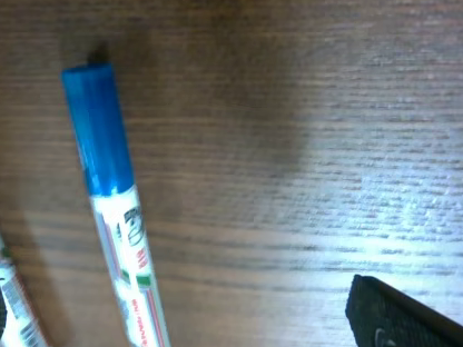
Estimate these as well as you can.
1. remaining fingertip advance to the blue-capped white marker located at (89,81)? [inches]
1.1
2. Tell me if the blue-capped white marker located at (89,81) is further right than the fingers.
No.
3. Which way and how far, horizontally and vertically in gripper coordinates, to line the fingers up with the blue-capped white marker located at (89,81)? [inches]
left by 1.0 and up by 1.9
